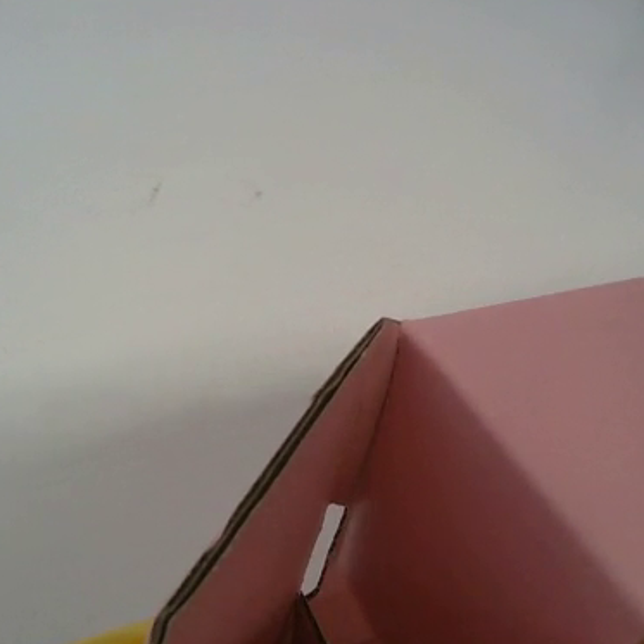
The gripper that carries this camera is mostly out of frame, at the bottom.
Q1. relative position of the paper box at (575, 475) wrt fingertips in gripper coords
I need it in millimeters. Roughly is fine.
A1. 22 millimetres to the right, 34 millimetres up, 10 millimetres back.

